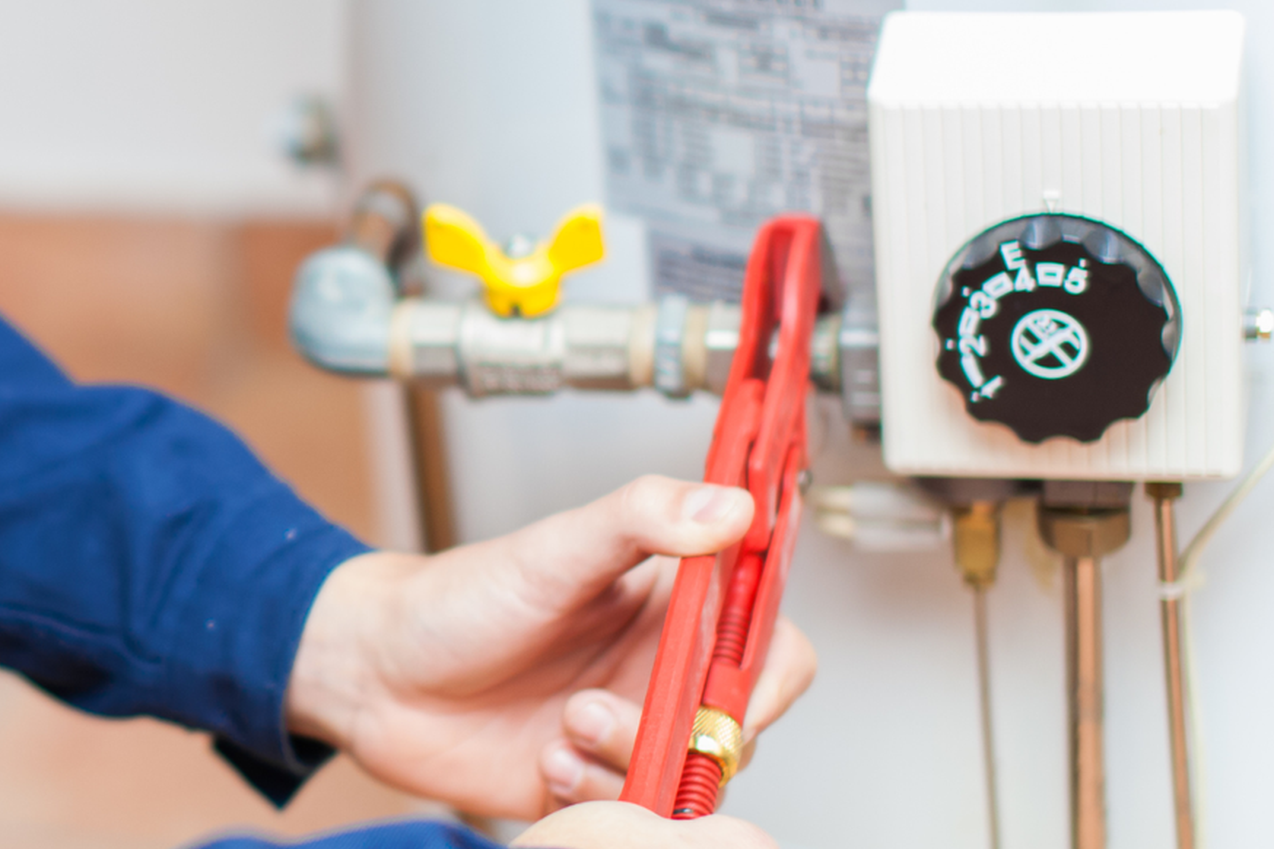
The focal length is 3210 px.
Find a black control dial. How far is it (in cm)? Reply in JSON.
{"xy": [1057, 326], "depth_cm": 95.8}
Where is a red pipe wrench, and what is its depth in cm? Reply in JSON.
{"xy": [762, 557], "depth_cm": 98.2}
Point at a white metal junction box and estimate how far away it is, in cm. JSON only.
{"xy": [1073, 161], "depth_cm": 95.4}
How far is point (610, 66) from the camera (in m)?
1.090
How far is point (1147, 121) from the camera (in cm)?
94.1
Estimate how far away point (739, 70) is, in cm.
105.3
